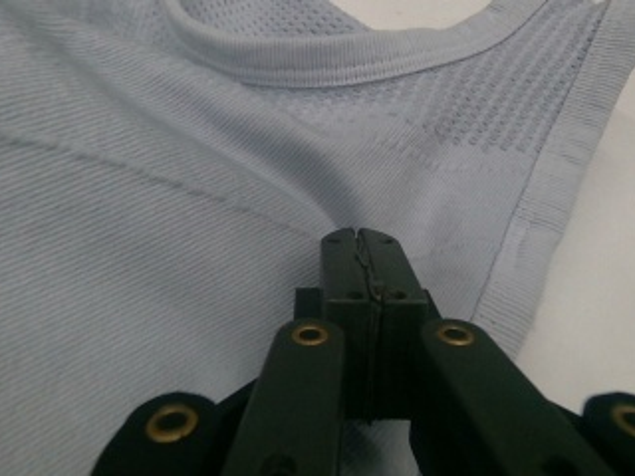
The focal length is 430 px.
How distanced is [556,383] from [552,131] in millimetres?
70

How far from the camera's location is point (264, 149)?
116 mm

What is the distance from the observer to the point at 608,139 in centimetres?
16.9

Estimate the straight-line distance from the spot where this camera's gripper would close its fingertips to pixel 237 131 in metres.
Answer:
0.047

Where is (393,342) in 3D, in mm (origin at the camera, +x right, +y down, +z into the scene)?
(14, 19, 79)

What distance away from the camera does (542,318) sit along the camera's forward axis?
4.61 inches

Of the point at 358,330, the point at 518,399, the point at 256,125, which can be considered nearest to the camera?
the point at 518,399

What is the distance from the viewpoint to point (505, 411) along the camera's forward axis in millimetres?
54

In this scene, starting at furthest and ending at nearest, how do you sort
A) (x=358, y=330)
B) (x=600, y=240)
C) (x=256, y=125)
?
(x=600, y=240) → (x=256, y=125) → (x=358, y=330)

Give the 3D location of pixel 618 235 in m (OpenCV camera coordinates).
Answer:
(0.102, -0.001, 0.145)

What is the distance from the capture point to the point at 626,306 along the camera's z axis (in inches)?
5.18

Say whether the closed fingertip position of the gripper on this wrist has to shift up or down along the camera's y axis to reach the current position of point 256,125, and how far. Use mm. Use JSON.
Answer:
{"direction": "up", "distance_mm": 37}

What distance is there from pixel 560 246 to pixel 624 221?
0.034 metres

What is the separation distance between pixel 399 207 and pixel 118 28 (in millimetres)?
106

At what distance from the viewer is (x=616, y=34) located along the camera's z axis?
120mm

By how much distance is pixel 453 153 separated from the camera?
0.128m

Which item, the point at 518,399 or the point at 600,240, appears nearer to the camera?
the point at 518,399

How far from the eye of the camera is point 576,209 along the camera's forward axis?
147 millimetres

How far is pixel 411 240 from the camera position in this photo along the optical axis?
0.116 metres

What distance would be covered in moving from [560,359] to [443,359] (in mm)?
74

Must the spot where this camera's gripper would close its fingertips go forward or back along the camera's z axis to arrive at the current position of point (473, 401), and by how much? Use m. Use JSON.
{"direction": "back", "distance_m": 0.056}

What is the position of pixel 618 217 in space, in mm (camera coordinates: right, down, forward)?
(105, -7, 149)

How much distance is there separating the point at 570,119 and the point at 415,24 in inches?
3.41

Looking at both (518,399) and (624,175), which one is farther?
(624,175)

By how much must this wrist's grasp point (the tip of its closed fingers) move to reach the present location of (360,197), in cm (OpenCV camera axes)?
(0.2, -1.8, 0.4)

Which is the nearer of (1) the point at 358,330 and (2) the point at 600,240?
(1) the point at 358,330
